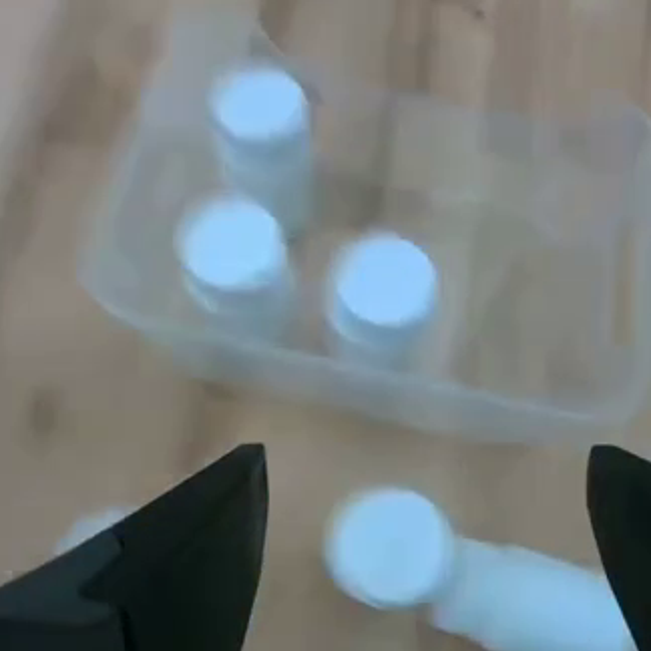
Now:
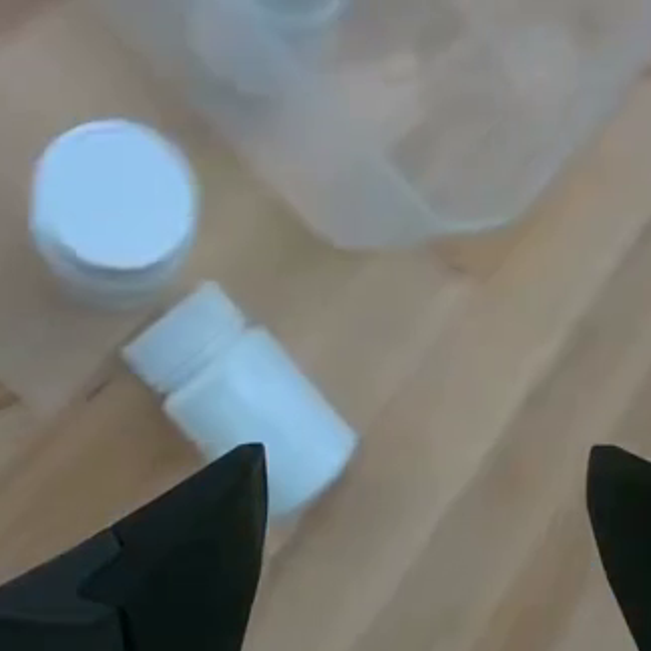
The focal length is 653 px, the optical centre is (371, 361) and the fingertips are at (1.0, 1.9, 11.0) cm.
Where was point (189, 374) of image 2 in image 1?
[485, 614]
